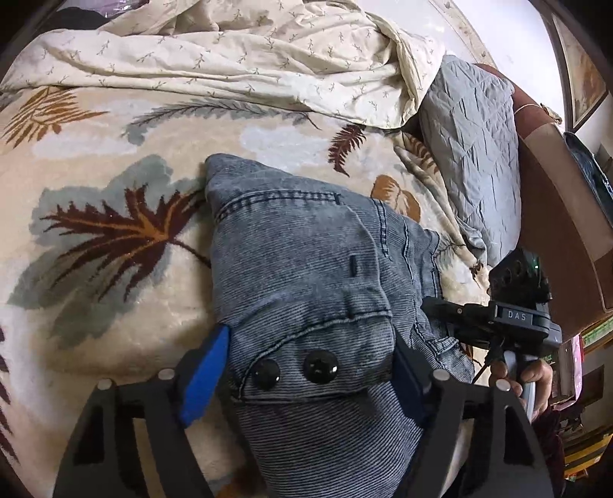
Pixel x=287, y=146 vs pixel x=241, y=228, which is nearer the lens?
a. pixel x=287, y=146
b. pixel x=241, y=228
b.
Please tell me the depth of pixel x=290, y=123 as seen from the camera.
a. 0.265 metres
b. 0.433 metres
a.
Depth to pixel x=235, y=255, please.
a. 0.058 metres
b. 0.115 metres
b.
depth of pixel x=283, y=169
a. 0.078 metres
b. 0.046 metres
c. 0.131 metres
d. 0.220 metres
d.
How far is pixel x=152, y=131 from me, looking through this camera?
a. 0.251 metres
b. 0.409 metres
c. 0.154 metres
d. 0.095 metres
c.
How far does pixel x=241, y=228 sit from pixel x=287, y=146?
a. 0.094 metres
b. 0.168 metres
b.
